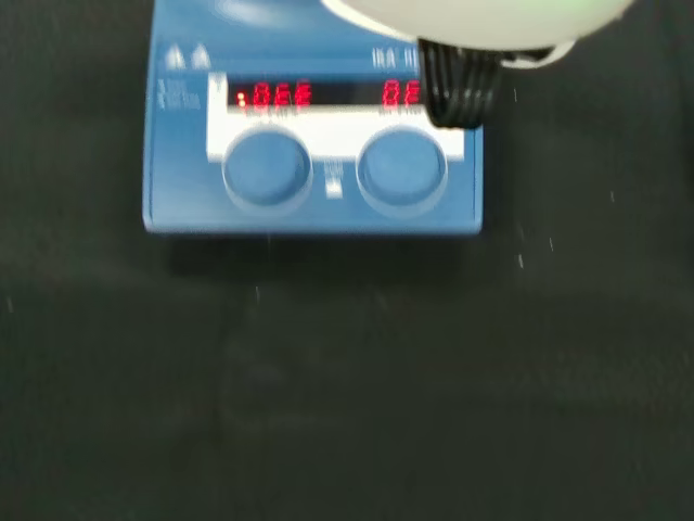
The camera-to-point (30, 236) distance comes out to 13.2 inches.
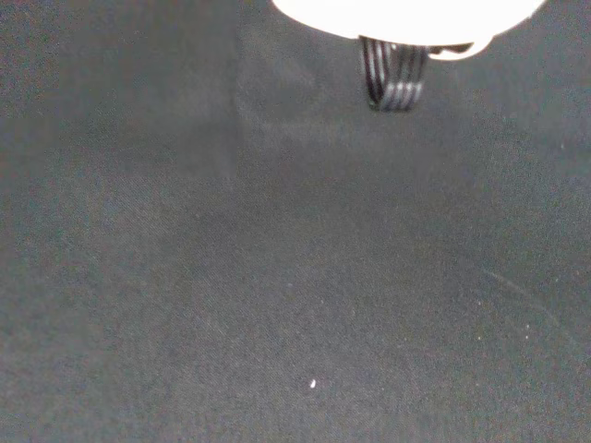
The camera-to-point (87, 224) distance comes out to 9.2 inches.
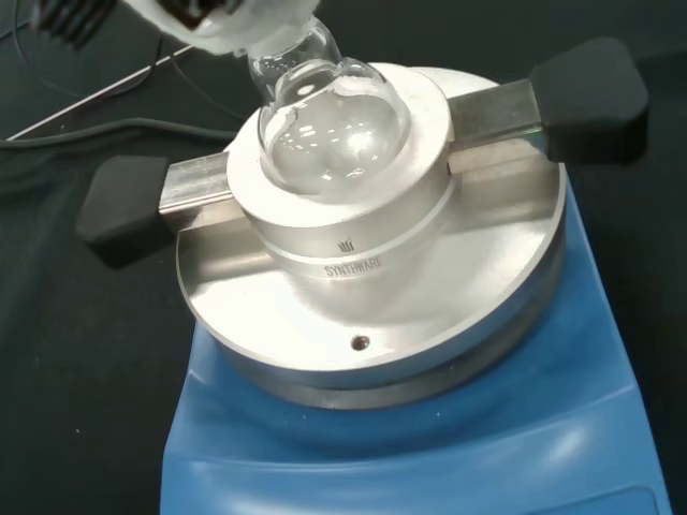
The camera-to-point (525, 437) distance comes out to 8.1 inches.
